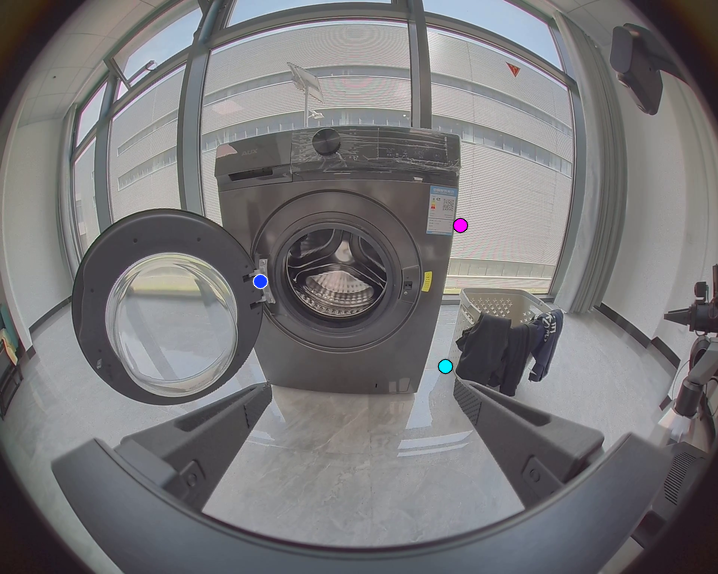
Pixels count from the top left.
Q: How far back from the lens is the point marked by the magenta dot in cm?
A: 118.8 cm
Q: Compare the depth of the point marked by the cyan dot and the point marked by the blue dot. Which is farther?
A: the point marked by the cyan dot
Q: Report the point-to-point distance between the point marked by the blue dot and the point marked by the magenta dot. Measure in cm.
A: 124.9 cm
